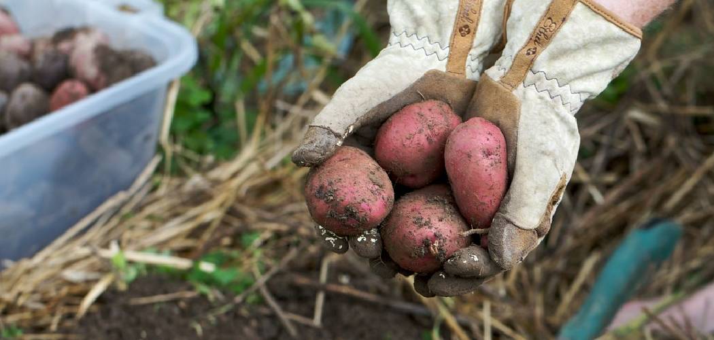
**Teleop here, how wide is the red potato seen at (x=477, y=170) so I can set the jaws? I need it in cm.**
4.4 cm.

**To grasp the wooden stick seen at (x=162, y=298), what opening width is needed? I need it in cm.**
0.7 cm.

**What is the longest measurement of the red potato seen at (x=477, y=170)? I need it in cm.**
8.0 cm.

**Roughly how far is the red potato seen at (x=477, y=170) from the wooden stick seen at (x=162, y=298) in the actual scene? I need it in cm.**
42.9 cm.

